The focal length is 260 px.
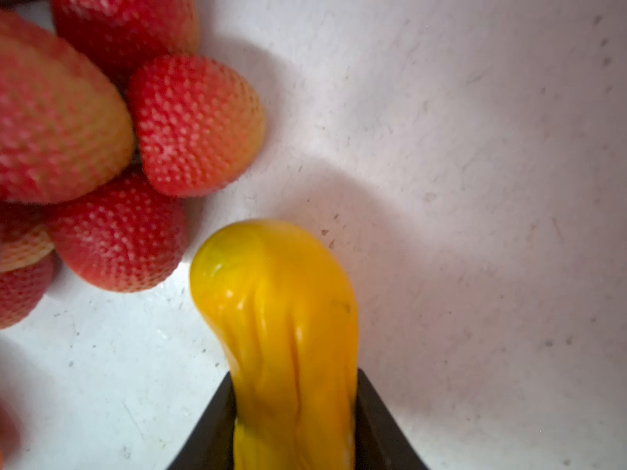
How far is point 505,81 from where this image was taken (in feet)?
0.29

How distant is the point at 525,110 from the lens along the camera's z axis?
3.48 inches

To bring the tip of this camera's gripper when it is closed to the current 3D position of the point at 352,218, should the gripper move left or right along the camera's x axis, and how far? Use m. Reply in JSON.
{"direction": "right", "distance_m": 0.022}

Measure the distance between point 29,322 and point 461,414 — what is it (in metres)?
0.19

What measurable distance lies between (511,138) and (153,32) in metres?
0.11

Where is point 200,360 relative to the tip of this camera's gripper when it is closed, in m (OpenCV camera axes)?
(-0.040, 0.001, 0.016)

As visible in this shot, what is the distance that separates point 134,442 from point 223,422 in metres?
0.09

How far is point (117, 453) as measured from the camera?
0.397 feet

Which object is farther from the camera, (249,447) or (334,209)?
(334,209)

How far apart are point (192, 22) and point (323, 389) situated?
0.11m

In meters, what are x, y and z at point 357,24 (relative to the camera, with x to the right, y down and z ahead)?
(0.014, -0.064, 0.086)

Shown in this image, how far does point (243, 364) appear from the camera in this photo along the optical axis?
7.1 cm

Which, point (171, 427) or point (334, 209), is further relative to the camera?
point (171, 427)

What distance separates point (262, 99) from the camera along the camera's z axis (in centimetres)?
9.1

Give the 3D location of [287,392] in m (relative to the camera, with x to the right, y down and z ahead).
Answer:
(-0.007, 0.039, 0.069)

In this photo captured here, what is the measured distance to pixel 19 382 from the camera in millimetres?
118

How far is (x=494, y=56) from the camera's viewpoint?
8.7cm

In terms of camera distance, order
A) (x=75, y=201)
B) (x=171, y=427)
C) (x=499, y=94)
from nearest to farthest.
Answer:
(x=75, y=201), (x=499, y=94), (x=171, y=427)

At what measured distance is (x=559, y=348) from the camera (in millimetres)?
99

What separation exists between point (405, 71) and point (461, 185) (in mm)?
40

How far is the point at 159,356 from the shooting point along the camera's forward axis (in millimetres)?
111

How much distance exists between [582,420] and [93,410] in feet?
0.66

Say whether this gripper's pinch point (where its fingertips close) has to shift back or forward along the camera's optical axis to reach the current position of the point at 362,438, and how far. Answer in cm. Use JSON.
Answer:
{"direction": "back", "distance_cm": 1.9}

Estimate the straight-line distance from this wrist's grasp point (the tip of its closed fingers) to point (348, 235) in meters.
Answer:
0.05

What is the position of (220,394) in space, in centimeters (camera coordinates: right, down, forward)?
(-2.8, 4.5, 7.8)

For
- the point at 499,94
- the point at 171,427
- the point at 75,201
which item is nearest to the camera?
the point at 75,201
